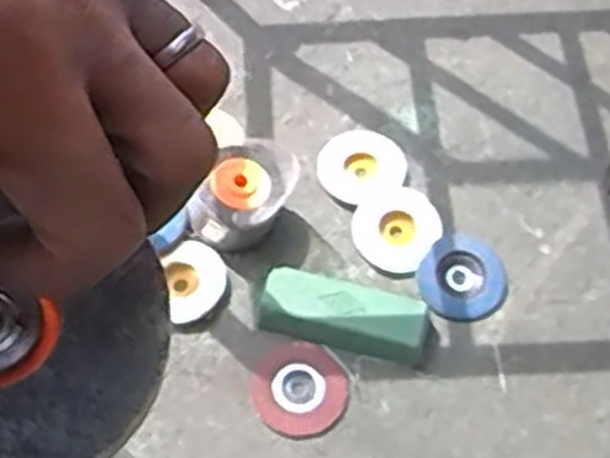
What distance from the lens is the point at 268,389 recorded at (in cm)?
92.8

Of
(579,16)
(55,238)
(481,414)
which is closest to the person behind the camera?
(55,238)

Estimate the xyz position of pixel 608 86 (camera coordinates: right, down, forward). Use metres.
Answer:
(0.357, -0.168, 1.104)

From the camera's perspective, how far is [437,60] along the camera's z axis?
1.140 m

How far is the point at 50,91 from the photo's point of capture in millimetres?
196

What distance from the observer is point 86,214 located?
0.660ft

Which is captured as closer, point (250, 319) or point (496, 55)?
point (250, 319)

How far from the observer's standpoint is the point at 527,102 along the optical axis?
3.587ft

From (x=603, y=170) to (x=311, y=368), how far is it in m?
0.404

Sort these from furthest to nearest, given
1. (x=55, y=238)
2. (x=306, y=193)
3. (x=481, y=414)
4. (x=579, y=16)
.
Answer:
(x=579, y=16) → (x=306, y=193) → (x=481, y=414) → (x=55, y=238)

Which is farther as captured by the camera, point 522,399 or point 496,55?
point 496,55

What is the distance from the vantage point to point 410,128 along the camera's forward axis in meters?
1.095

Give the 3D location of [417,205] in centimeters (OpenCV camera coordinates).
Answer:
(12.5, -2.6, 103.0)

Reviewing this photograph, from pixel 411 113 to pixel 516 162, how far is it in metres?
0.137

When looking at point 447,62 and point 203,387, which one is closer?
point 203,387

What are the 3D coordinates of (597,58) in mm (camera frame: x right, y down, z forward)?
(350, -204, 1121)

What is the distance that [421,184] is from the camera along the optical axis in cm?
104.7

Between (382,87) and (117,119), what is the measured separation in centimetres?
94.9

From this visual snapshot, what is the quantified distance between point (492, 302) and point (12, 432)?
79.1 centimetres

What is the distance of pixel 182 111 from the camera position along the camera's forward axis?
0.212 m

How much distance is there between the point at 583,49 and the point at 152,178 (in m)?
1.014

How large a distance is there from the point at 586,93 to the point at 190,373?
1.859 ft

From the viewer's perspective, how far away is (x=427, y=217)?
101.8cm
